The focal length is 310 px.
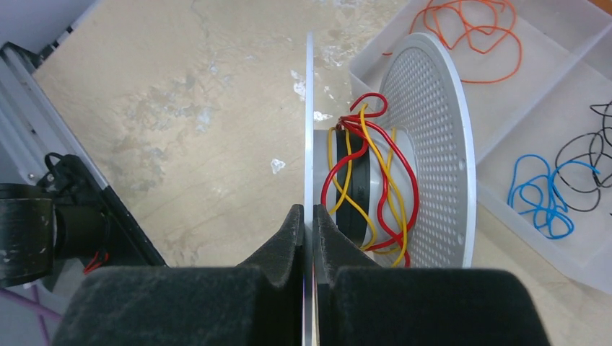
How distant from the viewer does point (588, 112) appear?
29.8 cm

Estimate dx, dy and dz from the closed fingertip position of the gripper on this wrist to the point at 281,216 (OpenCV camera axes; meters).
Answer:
(-0.033, 0.028, 0.201)

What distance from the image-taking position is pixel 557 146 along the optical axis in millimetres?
301

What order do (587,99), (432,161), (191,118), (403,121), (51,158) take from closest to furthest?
(432,161) → (403,121) → (587,99) → (191,118) → (51,158)

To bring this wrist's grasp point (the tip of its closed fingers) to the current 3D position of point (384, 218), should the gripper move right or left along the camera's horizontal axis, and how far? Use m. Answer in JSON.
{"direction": "right", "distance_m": 0.042}

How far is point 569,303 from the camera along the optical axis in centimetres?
29.2

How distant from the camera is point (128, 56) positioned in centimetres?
40.5

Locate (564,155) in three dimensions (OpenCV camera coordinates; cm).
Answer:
(24.4, -2.2, 29.9)

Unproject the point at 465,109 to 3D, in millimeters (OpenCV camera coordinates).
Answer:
(63, -28, 128)

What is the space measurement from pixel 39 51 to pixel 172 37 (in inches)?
8.95

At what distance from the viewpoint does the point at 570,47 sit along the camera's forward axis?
0.978ft

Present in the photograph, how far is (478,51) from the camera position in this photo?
310 mm

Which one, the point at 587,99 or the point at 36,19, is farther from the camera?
the point at 36,19

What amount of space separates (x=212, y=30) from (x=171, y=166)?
0.174m

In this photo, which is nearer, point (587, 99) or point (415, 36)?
point (415, 36)

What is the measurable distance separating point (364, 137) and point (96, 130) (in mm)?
388

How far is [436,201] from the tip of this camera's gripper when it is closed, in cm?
6.2

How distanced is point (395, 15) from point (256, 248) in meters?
0.278

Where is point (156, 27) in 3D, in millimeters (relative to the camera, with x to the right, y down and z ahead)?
(-200, -195, 399)

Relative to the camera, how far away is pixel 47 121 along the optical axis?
0.418 metres

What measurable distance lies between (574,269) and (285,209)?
0.273m

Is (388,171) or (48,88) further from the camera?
(48,88)

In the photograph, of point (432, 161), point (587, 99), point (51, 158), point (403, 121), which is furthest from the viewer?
point (51, 158)

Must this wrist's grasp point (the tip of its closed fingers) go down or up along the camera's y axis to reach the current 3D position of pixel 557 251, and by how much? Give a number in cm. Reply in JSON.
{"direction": "down", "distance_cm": 4.5}

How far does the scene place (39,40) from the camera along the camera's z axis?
1.466 ft

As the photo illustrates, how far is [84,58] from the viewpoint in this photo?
41.8cm

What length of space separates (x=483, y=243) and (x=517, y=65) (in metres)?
0.180
